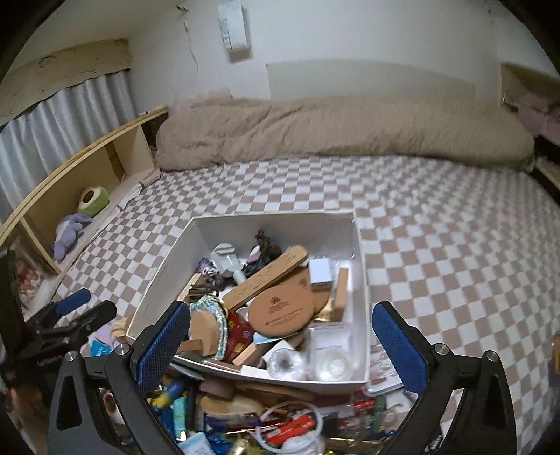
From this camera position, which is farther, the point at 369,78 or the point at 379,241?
the point at 369,78

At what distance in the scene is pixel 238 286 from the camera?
1.210 feet

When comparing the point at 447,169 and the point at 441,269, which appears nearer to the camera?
the point at 441,269

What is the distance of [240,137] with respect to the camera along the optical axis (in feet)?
2.672

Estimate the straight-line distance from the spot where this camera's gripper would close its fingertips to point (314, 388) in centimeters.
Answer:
13.4

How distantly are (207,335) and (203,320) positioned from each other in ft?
0.071

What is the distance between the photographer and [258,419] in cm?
19.2

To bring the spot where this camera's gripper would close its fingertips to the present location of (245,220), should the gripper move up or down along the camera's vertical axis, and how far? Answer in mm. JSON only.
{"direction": "up", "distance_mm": 72}

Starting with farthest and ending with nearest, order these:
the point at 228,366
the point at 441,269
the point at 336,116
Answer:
the point at 336,116
the point at 441,269
the point at 228,366

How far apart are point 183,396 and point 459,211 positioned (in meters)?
0.749

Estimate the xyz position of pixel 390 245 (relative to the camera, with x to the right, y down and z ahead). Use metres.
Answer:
(0.230, 0.010, 0.419)

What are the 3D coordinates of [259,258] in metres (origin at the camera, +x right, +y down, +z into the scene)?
(-0.041, 0.032, 0.387)

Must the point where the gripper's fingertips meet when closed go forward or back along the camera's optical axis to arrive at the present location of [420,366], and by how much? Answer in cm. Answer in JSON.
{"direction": "back", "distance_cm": 7.2}

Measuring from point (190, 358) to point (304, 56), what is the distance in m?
1.178

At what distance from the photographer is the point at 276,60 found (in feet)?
2.549

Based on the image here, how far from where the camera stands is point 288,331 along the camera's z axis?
255mm

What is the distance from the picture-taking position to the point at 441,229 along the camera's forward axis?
41.8 cm

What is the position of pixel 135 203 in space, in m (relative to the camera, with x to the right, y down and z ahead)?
(-0.579, -0.145, 0.706)

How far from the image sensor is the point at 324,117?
756 mm

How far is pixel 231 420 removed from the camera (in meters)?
0.200

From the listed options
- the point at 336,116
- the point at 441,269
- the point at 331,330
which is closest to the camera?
the point at 331,330

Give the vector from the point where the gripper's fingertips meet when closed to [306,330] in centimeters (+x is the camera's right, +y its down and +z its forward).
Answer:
(3.0, 8.1, 13.5)

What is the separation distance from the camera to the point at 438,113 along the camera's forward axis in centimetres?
58.9

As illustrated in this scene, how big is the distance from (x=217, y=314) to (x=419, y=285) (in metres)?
0.349

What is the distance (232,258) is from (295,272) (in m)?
0.128

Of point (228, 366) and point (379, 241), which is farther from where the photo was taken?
point (379, 241)

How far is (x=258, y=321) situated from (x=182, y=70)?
4.234 feet
